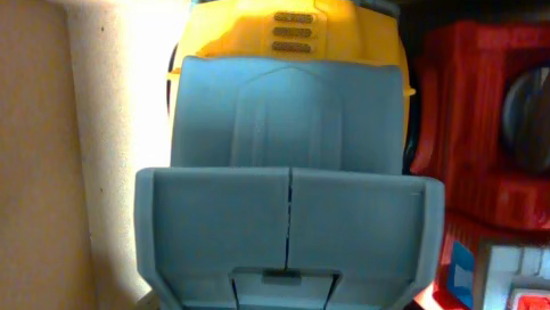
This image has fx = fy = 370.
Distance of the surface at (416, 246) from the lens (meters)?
The surface at (416, 246) lies at roughly 0.062 m from the camera.
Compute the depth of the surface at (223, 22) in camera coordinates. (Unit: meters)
The surface at (223, 22) appears at a camera distance of 0.080 m.
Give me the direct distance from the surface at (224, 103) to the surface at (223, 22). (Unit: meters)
The surface at (223, 22) lies at a distance from the surface at (224, 103) of about 0.020 m.
